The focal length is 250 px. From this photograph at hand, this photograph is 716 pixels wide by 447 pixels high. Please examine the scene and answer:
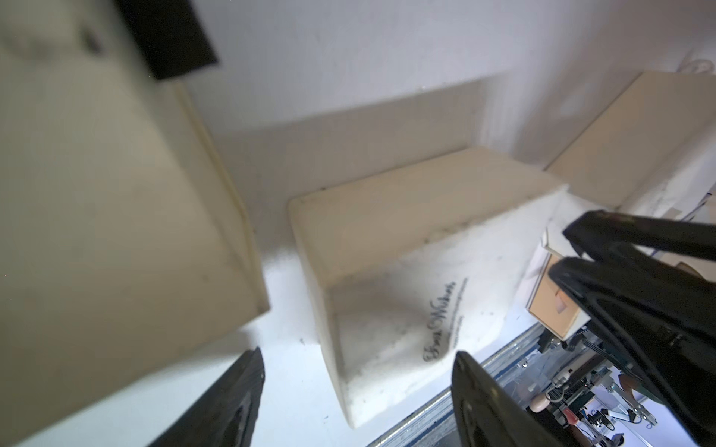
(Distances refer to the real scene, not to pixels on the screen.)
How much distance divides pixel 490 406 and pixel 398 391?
0.04 m

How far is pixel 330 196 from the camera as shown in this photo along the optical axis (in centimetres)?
7.8

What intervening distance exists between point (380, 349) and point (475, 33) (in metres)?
0.09

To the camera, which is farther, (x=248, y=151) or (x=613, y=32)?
(x=613, y=32)

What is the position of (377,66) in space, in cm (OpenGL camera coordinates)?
(0.6, 3.9, -6.7)

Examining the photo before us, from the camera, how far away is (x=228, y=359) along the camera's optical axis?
98mm

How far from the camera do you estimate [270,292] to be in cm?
9.1

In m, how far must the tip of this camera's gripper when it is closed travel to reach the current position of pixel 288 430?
0.09

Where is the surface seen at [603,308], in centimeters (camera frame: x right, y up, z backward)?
(10.1, -3.3, -10.1)

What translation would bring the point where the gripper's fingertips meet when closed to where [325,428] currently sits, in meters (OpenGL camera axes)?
(-0.021, -0.083, -0.076)

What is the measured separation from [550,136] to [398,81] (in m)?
0.10

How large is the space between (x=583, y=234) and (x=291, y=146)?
125 millimetres

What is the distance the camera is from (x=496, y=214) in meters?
0.07

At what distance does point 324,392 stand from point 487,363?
0.717 feet

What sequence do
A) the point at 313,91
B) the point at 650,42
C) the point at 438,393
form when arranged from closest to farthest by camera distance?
the point at 313,91
the point at 650,42
the point at 438,393

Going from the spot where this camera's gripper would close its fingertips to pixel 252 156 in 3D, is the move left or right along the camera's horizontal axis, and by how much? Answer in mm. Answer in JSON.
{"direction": "left", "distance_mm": 27}

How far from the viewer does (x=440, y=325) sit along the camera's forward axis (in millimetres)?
88

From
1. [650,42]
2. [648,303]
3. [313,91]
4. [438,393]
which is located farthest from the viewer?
[438,393]

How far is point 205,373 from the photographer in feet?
0.31

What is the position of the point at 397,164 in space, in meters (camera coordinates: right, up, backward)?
(0.015, 0.018, -0.087)

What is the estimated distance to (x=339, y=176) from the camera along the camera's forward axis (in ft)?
0.26

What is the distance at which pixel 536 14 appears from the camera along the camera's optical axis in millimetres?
81

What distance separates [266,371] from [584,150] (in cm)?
18.5

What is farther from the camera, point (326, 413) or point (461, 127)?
point (326, 413)

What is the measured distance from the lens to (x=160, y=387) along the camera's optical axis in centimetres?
8.9

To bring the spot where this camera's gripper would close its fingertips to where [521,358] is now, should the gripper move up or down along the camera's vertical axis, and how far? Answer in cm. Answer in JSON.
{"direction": "down", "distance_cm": 12.3}

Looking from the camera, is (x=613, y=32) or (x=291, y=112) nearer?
(x=291, y=112)
